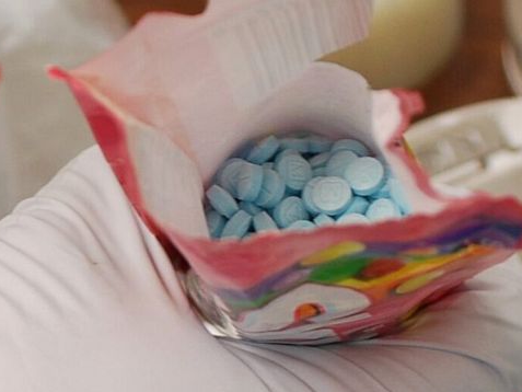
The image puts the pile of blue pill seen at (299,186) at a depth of 31.4 cm.
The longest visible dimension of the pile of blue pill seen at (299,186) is 3.6 cm.
